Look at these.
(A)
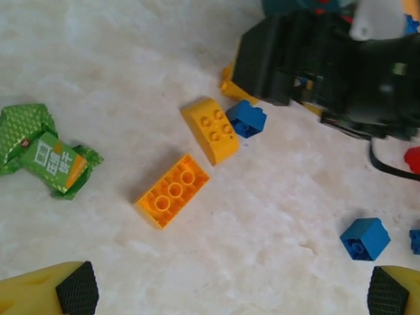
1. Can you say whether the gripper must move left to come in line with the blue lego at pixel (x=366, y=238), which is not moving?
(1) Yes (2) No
2
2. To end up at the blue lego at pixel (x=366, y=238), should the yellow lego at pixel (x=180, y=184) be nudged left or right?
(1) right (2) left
1
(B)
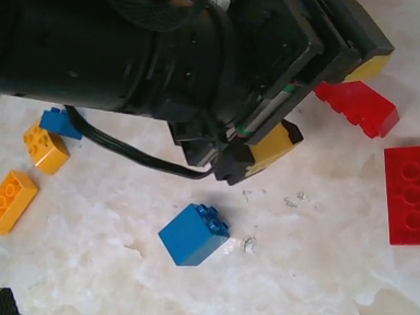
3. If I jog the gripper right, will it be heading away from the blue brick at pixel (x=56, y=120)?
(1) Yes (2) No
1
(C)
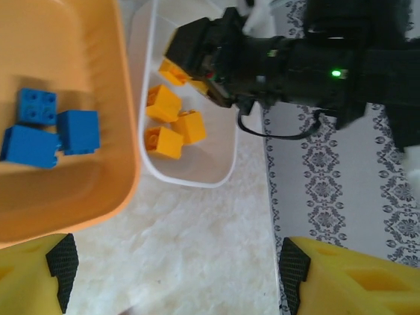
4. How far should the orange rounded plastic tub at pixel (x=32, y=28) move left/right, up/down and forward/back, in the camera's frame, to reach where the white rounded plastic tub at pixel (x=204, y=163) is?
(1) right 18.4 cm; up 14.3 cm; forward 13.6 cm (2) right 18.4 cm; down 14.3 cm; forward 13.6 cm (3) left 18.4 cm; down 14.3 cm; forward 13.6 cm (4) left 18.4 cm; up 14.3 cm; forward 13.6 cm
2
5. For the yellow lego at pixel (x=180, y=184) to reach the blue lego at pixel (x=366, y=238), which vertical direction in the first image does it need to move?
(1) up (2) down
2
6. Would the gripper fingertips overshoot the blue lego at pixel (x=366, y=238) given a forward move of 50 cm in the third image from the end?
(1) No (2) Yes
2
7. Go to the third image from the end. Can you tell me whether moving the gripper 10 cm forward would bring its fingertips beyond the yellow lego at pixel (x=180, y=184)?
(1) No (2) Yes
1
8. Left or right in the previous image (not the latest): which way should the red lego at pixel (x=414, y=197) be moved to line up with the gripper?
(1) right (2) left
2
